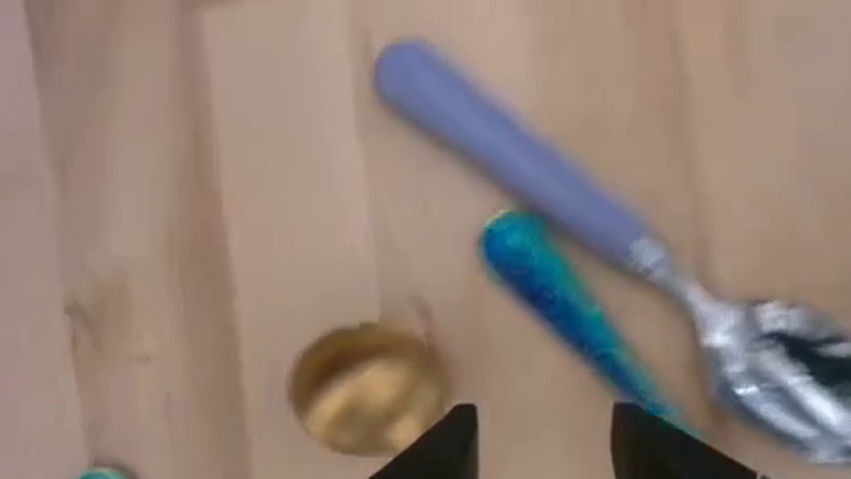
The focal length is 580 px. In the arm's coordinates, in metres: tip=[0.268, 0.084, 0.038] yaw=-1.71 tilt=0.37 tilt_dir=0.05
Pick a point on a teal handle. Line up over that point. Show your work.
Teal handle: at (567, 308)
Where the gripper would land: (550, 393)
Error right in the picture ≈ 0.004 m
Error up in the picture ≈ 0.023 m
Picture right, in the arm's axes = (cos(yaw), sin(yaw)) = (cos(-1.71), sin(-1.71)) = (-0.139, -0.990)
Picture up, in the arm's axes = (-sin(yaw), cos(yaw)) = (0.990, -0.139)
Move = error right × picture right + error up × picture up = 0.004 × (-0.139, -0.990) + 0.023 × (0.990, -0.139) = (0.022, -0.007) m
Goal = tip + move = (0.268, 0.084) + (0.022, -0.007) = (0.290, 0.077) m
Length of the move = √(0.022² + (-0.007)²) = 0.023 m
Lined up before moving (within 0.02 m)? 0.023 ≥ 0.02, so no
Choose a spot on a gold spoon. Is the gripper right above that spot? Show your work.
Gold spoon: at (365, 386)
Where the gripper would land: (550, 393)
Error right in the picture ≈ -0.049 m
Error up in the picture ≈ 0.002 m
Picture right, in the arm's axes = (cos(yaw), sin(yaw)) = (cos(-1.71), sin(-1.71)) = (-0.139, -0.990)
Picture up, in the arm's axes = (-sin(yaw), cos(yaw)) = (0.990, -0.139)
Move = error right × picture right + error up × picture up = -0.049 × (-0.139, -0.990) + 0.002 × (0.990, -0.139) = (0.009, 0.048) m
Goal = tip + move = (0.268, 0.084) + (0.009, 0.048) = (0.277, 0.132) m
Length of the move = √(0.009² + 0.048²) = 0.049 m
Lined up (within 0.02 m)? 0.049 ≥ 0.02, so no
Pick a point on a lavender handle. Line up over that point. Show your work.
Lavender handle: at (592, 204)
Where the gripper would land: (550, 393)
Error right in the picture ≈ 0.010 m
Error up in the picture ≈ 0.051 m
Picture right, in the arm's axes = (cos(yaw), sin(yaw)) = (cos(-1.71), sin(-1.71)) = (-0.139, -0.990)
Picture up, in the arm's axes = (-sin(yaw), cos(yaw)) = (0.990, -0.139)
Move = error right × picture right + error up × picture up = 0.010 × (-0.139, -0.990) + 0.051 × (0.990, -0.139) = (0.049, -0.017) m
Goal = tip + move = (0.268, 0.084) + (0.049, -0.017) = (0.317, 0.067) m
Length of the move = √(0.049² + (-0.017)²) = 0.052 m
Lined up before moving (within 0.02 m)? 0.052 ≥ 0.02, so no
